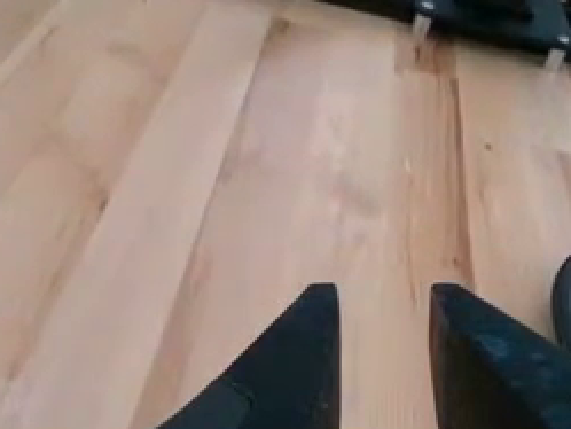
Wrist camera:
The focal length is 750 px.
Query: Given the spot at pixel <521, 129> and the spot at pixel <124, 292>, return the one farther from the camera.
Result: spot at pixel <521, 129>
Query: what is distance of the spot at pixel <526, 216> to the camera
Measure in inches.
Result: 16.3
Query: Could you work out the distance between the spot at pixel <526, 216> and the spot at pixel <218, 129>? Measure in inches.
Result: 7.1
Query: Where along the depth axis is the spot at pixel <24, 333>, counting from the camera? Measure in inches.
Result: 11.8
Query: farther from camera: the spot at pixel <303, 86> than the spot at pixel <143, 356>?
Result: yes
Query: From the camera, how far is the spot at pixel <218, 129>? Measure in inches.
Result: 16.7
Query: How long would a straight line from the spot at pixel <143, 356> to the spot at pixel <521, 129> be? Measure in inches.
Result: 11.8
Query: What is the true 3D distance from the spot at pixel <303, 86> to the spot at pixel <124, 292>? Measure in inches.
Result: 8.0
